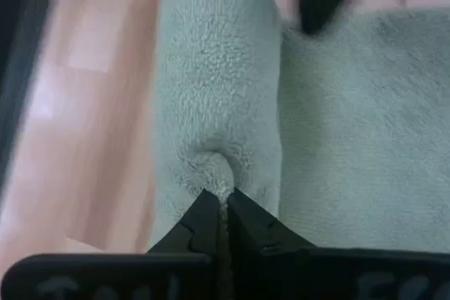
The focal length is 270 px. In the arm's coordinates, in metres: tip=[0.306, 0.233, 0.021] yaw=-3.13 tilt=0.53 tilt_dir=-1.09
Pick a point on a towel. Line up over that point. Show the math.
Towel: at (306, 120)
Spot straight below the gripper: (225, 193)
Error right in the image ~ 0.041 m
Error up in the image ~ 0.037 m
Image right, in the arm's axes = (cos(yaw), sin(yaw)) = (cos(-3.13), sin(-3.13)) = (-1.000, -0.012)
Image up, in the arm's axes = (-sin(yaw), cos(yaw)) = (0.012, -1.000)
Move = error right * image right + error up * image up = 0.041 * (-1.000, -0.012) + 0.037 * (0.012, -1.000) = (-0.041, -0.037) m
Target = tip + move = (0.306, 0.233) + (-0.041, -0.037) = (0.265, 0.196) m
Length of the move = sqrt((-0.041)**2 + (-0.037)**2) = 0.055 m
Lined up before moving (within 0.02 m)? 0.055 >= 0.02, so no
